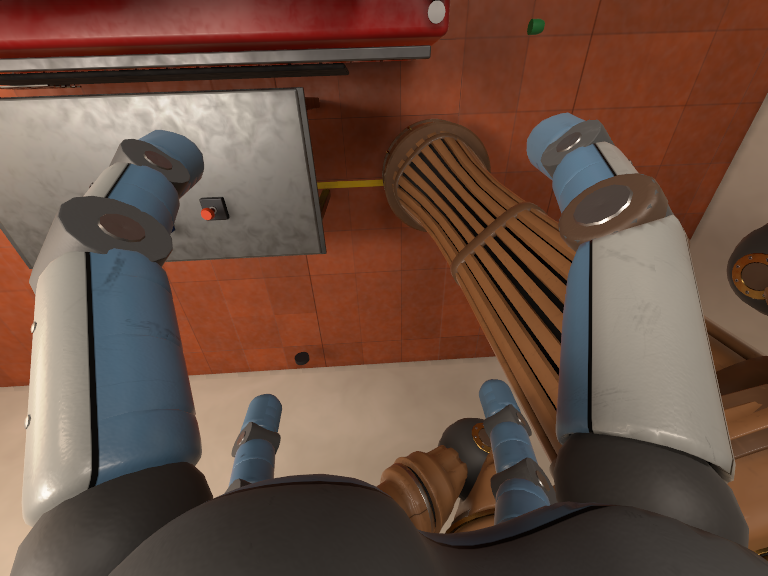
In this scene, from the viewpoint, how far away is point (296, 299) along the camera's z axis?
7.879 feet

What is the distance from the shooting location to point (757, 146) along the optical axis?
1887 mm

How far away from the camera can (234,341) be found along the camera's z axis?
2.59 meters

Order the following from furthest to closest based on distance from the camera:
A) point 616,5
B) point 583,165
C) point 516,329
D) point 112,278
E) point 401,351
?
point 401,351
point 616,5
point 516,329
point 583,165
point 112,278

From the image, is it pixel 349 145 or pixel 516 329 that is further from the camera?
pixel 349 145

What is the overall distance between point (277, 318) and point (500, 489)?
2.52 m

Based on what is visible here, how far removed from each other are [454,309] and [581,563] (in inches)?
100.95

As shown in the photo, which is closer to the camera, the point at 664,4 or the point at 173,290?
the point at 664,4

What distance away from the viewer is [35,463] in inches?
1.74

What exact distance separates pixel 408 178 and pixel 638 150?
1.55 meters

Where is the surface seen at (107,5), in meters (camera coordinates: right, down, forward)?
(-0.814, -0.832, 0.908)

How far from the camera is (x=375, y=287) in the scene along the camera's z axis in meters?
2.38

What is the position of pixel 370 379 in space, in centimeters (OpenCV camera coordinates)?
(-11.6, 78.9, 265.8)

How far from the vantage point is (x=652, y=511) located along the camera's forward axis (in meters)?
0.04

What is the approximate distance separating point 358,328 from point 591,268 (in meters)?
2.55

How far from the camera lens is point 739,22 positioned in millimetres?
1642

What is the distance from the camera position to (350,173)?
1935mm

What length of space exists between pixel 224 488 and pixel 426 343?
1.76 metres

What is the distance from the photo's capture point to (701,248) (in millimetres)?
2240

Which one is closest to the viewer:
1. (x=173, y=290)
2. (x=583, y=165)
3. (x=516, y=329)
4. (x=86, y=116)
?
(x=583, y=165)

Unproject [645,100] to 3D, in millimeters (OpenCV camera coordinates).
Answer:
(1536, -1101, 1811)

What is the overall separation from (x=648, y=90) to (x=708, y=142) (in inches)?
23.43

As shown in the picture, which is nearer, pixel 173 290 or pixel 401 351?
pixel 173 290
